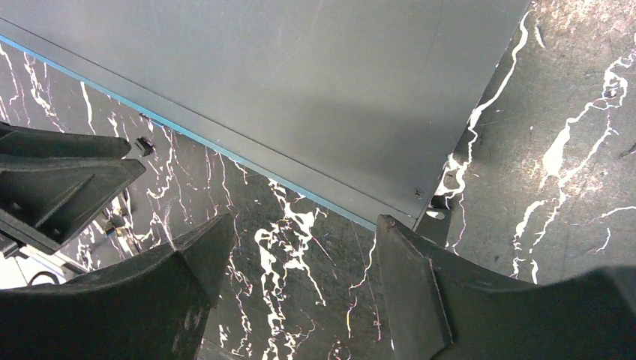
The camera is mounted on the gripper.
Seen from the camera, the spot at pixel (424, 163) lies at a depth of 159 millimetres.
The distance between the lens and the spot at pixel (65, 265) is 556 millimetres.
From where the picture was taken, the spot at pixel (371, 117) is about 161 millimetres away.
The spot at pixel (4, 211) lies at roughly 202 millimetres from the camera.
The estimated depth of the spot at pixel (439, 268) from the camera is 82 millimetres.
